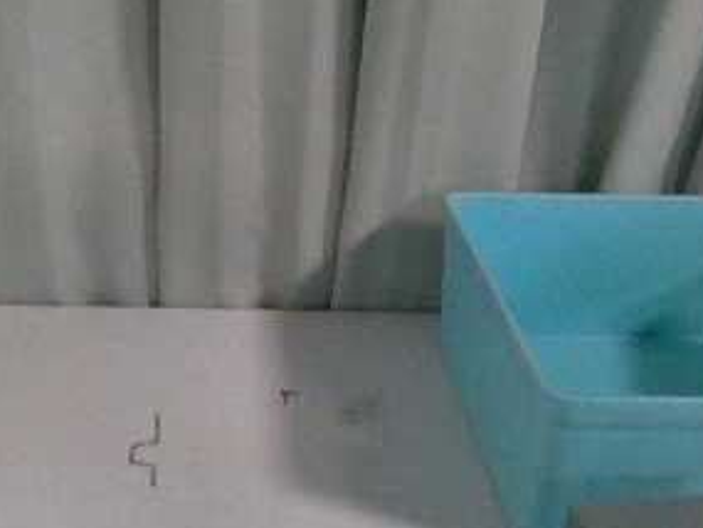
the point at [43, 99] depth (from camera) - 0.588 m
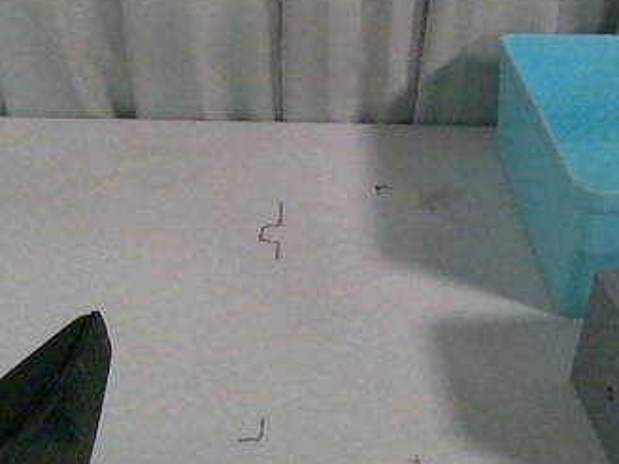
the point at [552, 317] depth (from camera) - 0.482 m
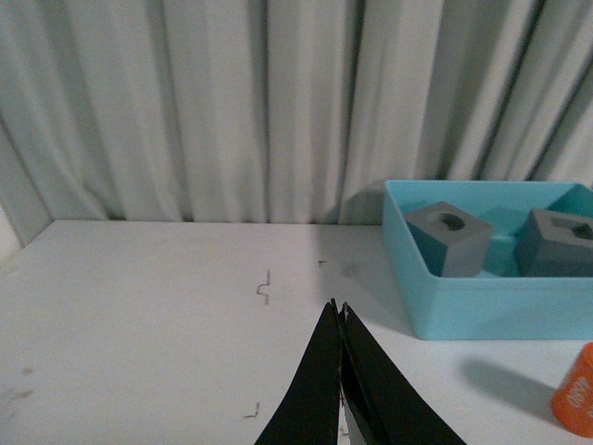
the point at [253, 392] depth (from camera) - 0.382 m
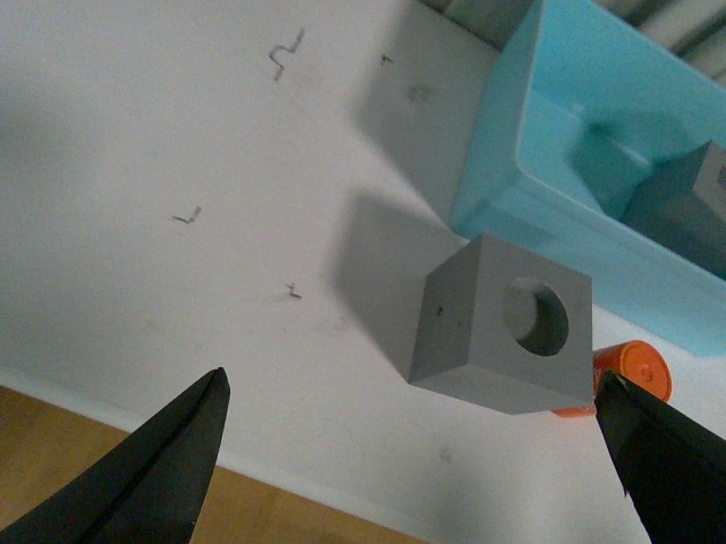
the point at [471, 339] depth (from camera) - 0.257 m
